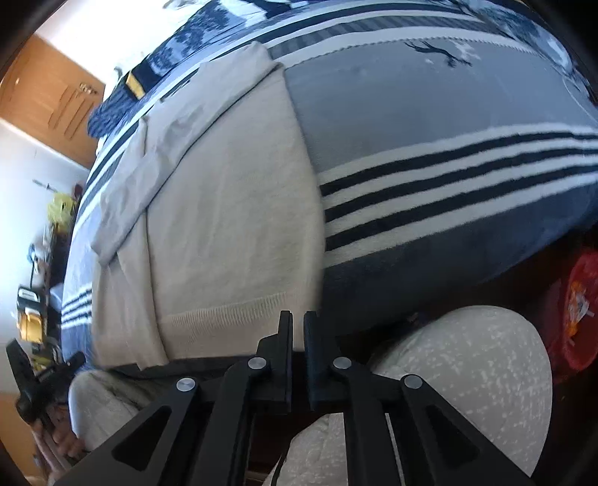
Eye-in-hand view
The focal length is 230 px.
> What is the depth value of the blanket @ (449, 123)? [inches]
6.6 in
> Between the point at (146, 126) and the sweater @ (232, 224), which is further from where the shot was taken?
The point at (146, 126)
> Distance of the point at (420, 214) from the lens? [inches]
6.4 in
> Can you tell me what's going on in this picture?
A light beige knitted top is laid out on a bed with a striped grey, navy and white cover, seen past a black two-jawed gripper, with someone's knees and a hand holding a black device at the bottom.
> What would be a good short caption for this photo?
A gripper's view of a beige sweater on a striped bed.
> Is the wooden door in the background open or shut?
It looks shut
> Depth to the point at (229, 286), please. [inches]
7.8 in
